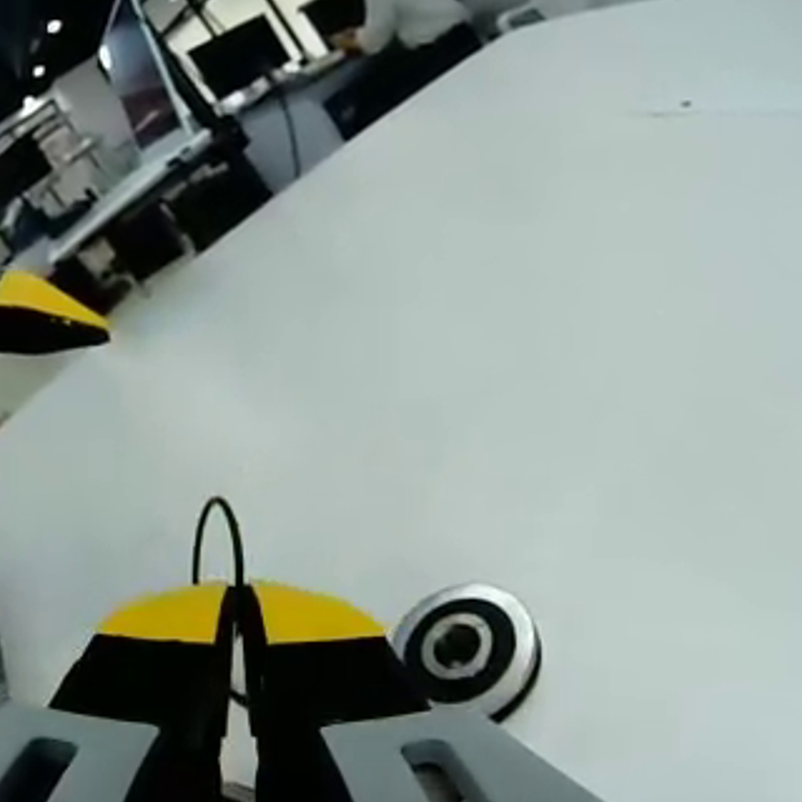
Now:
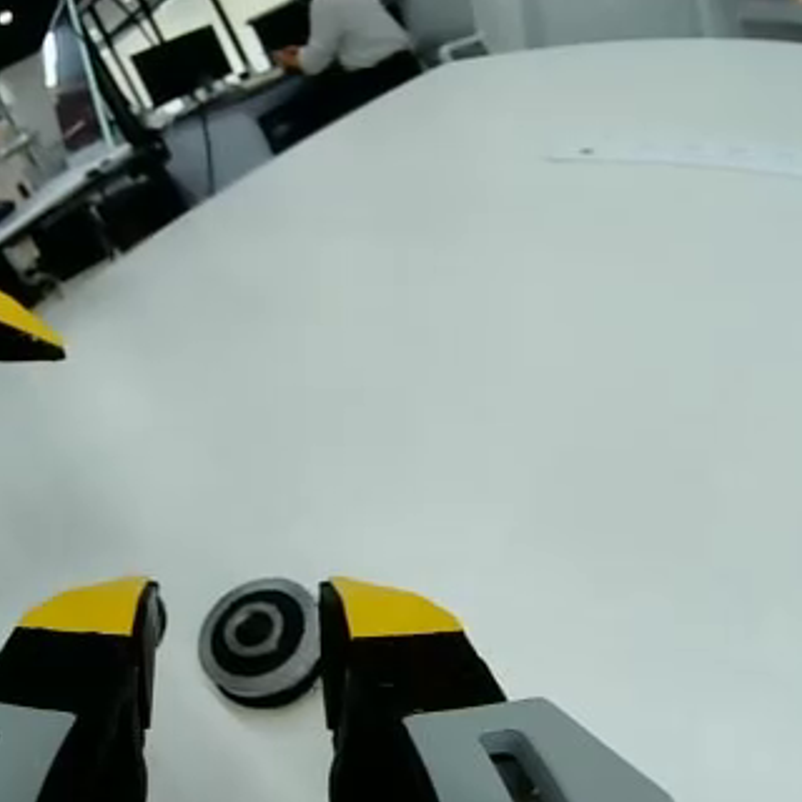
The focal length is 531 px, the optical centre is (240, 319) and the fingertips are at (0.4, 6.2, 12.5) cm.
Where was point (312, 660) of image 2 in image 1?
[525, 673]
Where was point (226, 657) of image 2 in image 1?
[426, 681]
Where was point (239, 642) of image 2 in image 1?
[439, 663]
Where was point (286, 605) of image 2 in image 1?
[494, 615]
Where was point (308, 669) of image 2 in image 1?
[522, 682]
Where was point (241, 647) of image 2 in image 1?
[443, 669]
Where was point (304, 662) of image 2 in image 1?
[519, 676]
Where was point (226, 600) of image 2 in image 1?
[422, 612]
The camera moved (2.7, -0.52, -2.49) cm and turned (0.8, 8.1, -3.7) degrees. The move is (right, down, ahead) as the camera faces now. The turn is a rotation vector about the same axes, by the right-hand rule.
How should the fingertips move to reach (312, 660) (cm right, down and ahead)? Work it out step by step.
Match in image 1: (525, 673)
Lens distortion: too large to triangulate
Depth by eye ≈ 13.2 cm
Right of the camera ≈ 2.1 cm
Down from the camera ≈ 10.0 cm
From the fingertips = (right, down, depth) − fingertips = (2.1, 10.0, 13.2) − (0.4, 6.2, 12.5) = (1.7, 3.8, 0.7) cm
Between the fingers? no
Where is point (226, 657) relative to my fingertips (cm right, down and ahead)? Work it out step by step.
Match in image 1: (426, 681)
Lens distortion: too large to triangulate
Depth by eye ≈ 13.9 cm
Right of the camera ≈ -0.4 cm
Down from the camera ≈ 10.4 cm
From the fingertips = (right, down, depth) − fingertips = (-0.4, 10.4, 13.9) − (0.4, 6.2, 12.5) = (-0.8, 4.2, 1.4) cm
Between the fingers? no
